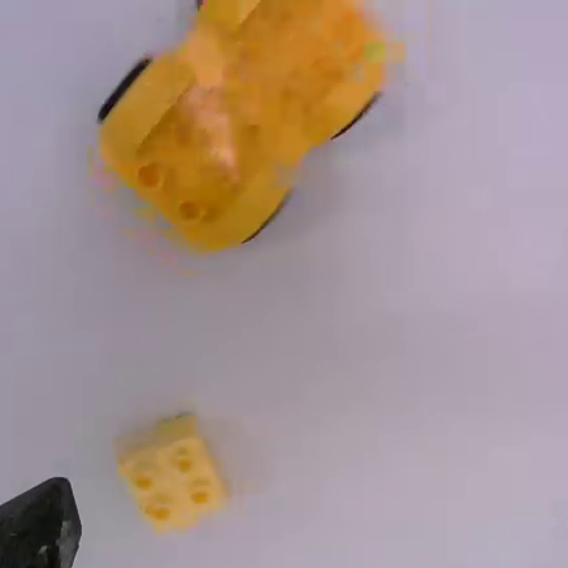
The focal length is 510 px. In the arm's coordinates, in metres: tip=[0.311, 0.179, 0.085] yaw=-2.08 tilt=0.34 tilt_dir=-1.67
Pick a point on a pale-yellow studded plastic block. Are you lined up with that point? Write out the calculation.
Pale-yellow studded plastic block: pixel (172, 477)
Spot straight below the gripper: (232, 315)
Error right in the picture ≈ -0.030 m
Error up in the picture ≈ -0.057 m
Picture right, in the arm's axes = (cos(yaw), sin(yaw)) = (cos(-2.08), sin(-2.08)) = (-0.487, -0.873)
Picture up, in the arm's axes = (-sin(yaw), cos(yaw)) = (0.873, -0.487)
Move = error right × picture right + error up × picture up = -0.030 × (-0.487, -0.873) + (-0.057) × (0.873, -0.487) = (-0.035, 0.054) m
Goal = tip + move = (0.311, 0.179) + (-0.035, 0.054) = (0.276, 0.233) m
Distance to move = √((-0.035)² + 0.054²) = 0.064 m
Lined up (within 0.02 m)? 0.064 ≥ 0.02, so no
